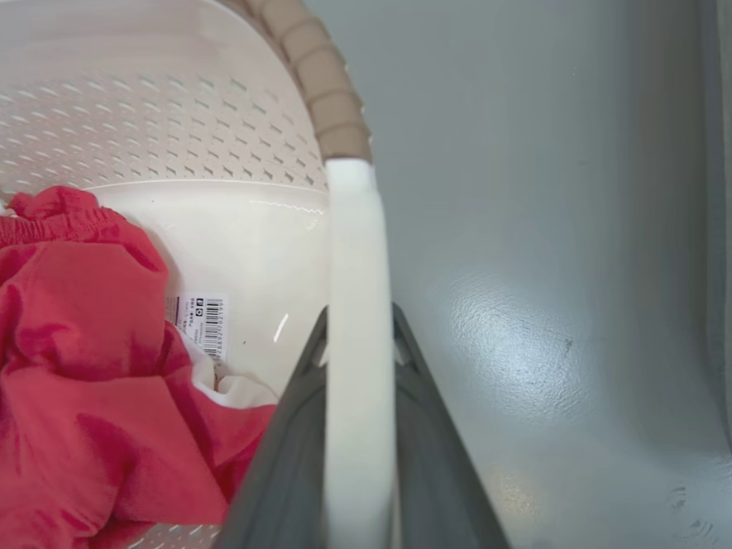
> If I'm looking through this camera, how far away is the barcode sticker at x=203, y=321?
About 23cm.
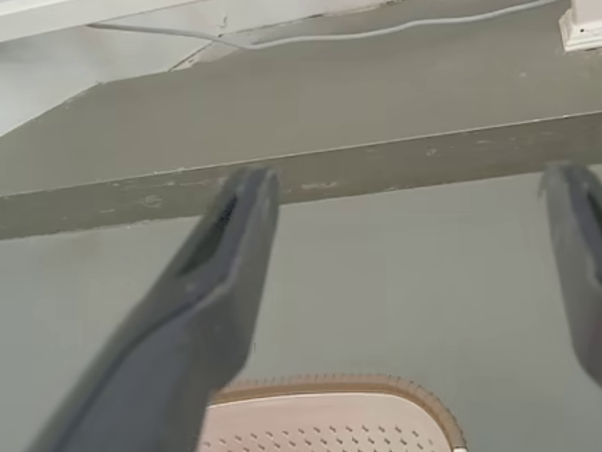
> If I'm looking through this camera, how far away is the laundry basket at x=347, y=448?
About 50cm.
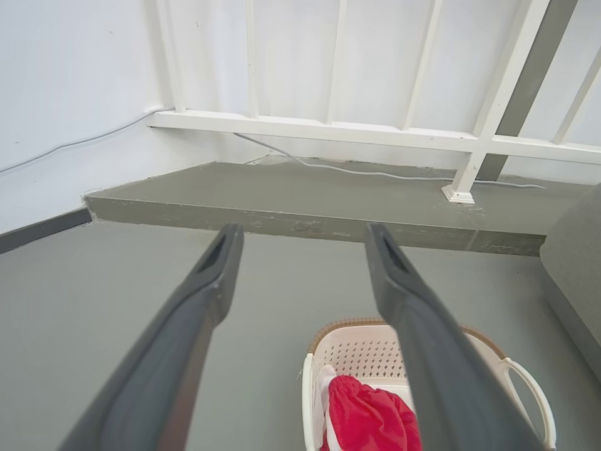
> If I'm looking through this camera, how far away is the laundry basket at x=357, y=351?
About 49cm.
